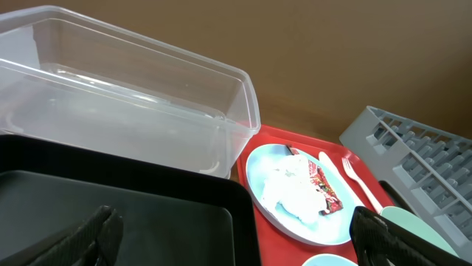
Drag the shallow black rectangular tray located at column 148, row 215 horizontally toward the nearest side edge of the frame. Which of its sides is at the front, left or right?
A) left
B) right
A
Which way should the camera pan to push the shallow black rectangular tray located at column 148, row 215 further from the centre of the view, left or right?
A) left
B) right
B
